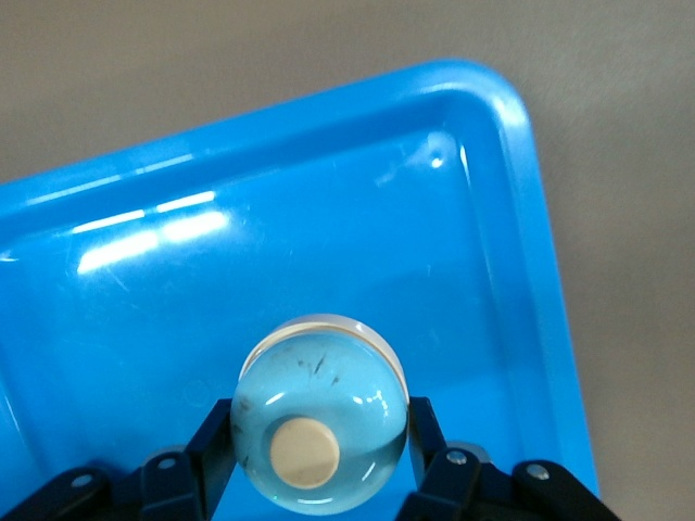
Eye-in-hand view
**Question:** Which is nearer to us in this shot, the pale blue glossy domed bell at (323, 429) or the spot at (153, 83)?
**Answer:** pale blue glossy domed bell at (323, 429)

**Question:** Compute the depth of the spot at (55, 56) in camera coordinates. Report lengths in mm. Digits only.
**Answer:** 215

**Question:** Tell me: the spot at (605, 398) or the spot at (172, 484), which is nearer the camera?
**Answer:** spot at (172, 484)

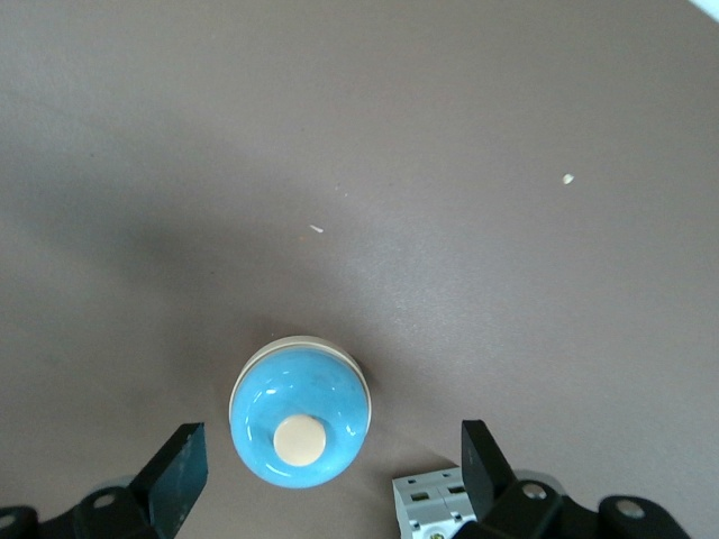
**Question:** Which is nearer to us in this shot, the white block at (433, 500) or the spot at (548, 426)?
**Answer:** white block at (433, 500)

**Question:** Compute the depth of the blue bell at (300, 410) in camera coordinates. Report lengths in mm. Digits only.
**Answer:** 168

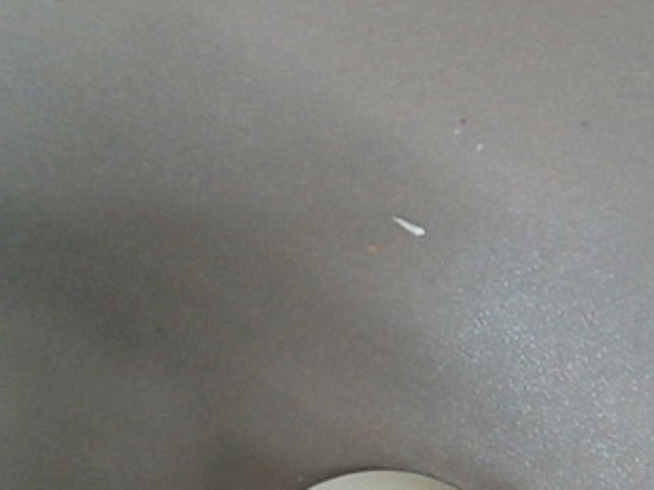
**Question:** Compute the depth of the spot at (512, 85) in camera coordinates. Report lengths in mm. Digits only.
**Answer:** 160

